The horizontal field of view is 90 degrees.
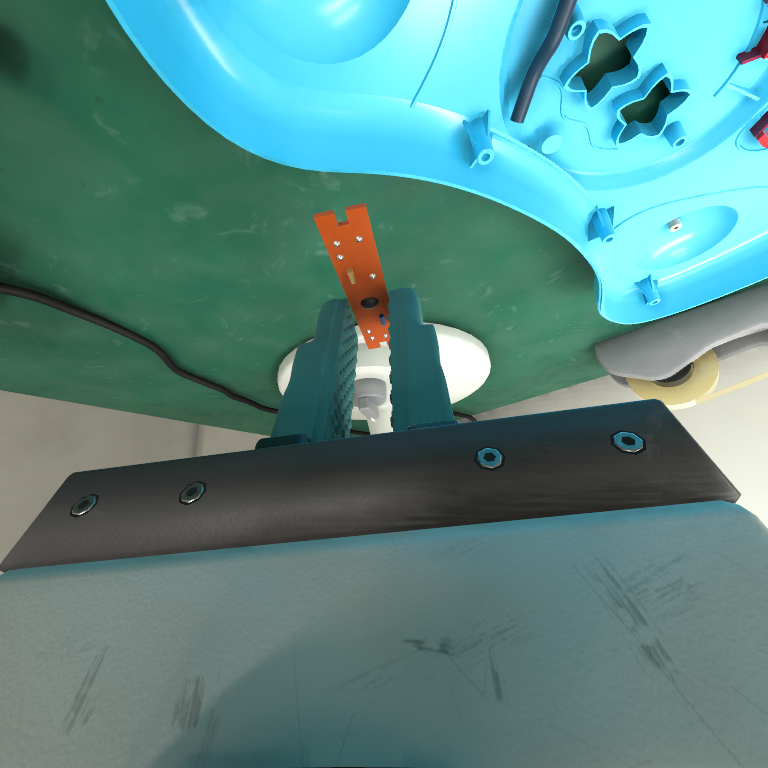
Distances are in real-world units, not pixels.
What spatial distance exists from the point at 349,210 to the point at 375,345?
78mm

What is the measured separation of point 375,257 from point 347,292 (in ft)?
0.065

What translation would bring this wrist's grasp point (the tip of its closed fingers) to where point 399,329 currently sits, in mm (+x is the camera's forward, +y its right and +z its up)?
(-30, 9, -10)

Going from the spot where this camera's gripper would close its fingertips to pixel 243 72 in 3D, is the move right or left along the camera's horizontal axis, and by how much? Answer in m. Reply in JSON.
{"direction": "left", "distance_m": 0.041}

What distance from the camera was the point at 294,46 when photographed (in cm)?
12.0

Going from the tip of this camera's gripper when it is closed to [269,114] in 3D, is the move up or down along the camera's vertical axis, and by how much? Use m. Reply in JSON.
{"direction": "up", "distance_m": 0.065}

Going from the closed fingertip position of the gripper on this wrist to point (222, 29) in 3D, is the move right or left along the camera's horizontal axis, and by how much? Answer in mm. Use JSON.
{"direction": "left", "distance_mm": 43}

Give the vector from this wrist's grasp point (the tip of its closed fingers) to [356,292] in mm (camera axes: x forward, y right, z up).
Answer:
(-11, -6, 7)

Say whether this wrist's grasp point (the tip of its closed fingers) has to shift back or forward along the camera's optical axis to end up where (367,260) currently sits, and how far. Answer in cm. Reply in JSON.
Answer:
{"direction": "back", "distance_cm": 2.5}

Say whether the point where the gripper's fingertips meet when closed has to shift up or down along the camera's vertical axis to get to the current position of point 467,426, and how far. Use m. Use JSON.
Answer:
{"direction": "down", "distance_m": 0.034}

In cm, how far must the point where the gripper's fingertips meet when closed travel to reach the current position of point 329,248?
3.8

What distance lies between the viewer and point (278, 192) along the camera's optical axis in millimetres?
183

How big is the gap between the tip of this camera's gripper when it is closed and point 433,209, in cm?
8.8

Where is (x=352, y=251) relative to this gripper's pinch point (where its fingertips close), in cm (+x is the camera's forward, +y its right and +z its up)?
(-3.0, -0.6, 1.5)

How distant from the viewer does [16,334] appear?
0.890ft

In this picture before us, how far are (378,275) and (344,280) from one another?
1.2 cm

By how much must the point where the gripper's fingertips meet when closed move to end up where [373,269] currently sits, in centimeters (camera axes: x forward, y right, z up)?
(-2.1, 0.1, 1.2)

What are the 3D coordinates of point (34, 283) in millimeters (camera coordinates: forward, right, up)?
(226, -208, 60)

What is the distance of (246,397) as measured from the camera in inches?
16.30

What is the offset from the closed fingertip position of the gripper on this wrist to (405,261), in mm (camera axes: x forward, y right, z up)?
(85, 18, 49)
